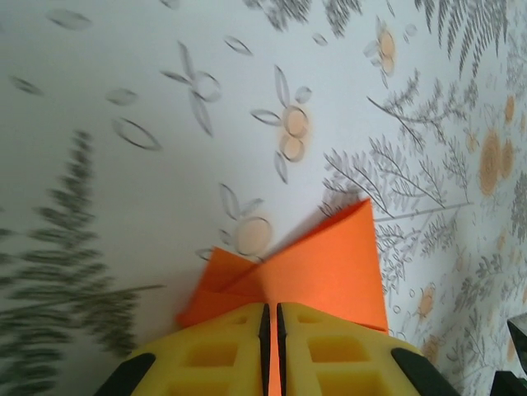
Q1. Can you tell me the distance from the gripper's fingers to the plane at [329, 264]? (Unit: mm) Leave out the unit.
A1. 30

